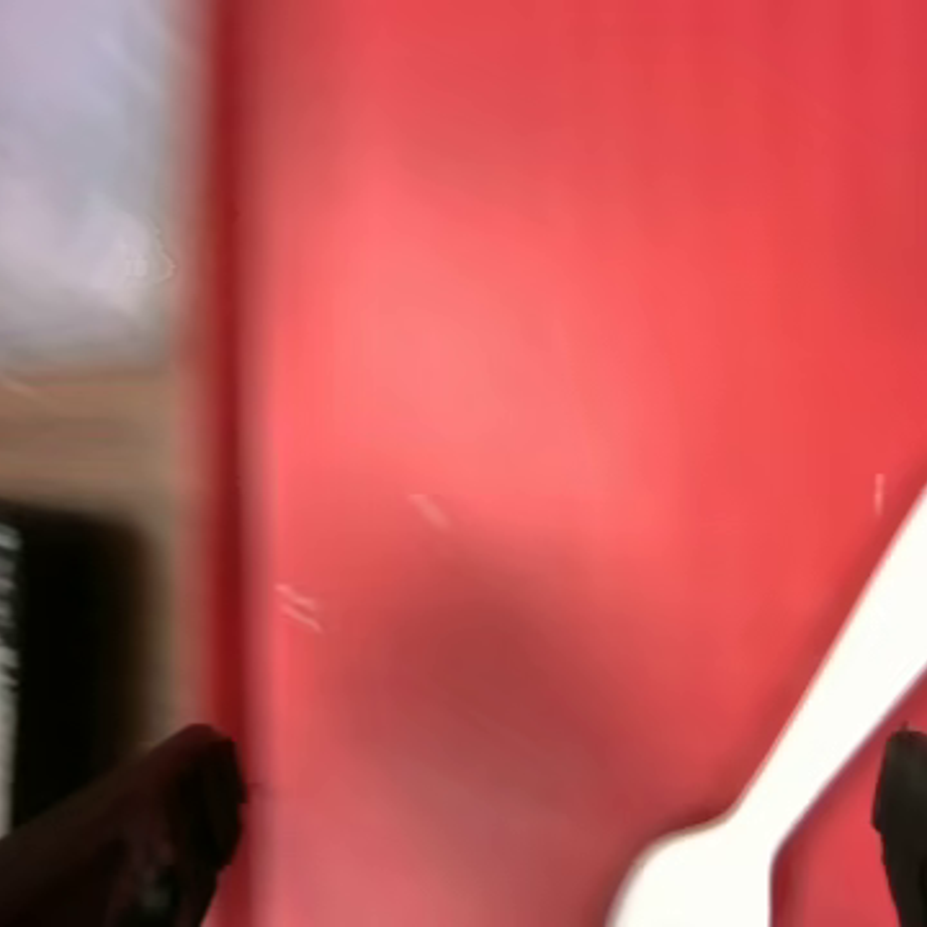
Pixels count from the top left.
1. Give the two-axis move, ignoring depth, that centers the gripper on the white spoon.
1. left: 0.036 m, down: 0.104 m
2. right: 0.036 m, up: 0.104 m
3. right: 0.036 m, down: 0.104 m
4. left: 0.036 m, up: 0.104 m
3
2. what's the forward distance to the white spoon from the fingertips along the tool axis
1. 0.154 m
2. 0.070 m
2
